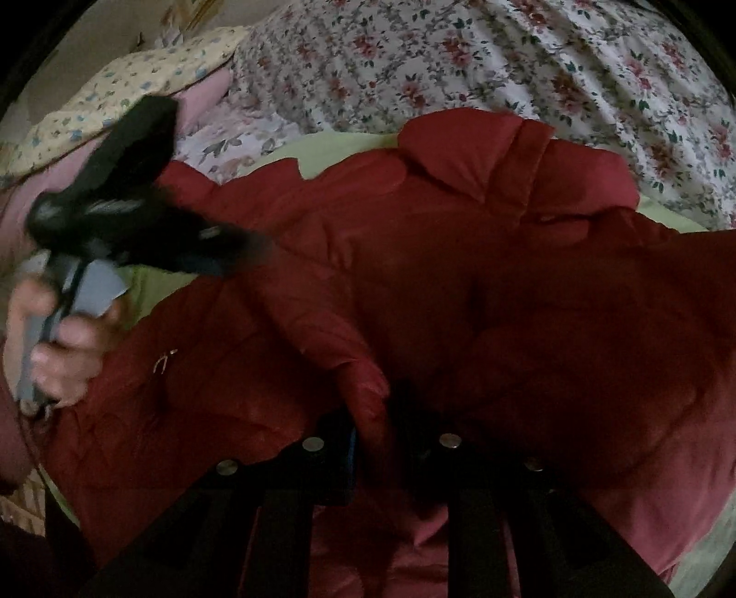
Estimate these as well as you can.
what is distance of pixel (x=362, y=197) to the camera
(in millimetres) 262 mm
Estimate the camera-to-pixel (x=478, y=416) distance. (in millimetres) 121 mm
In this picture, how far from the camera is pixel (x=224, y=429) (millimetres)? 145 mm
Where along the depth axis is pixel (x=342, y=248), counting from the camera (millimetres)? 219 mm
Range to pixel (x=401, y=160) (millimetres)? 276 mm
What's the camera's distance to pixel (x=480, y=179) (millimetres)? 231 mm
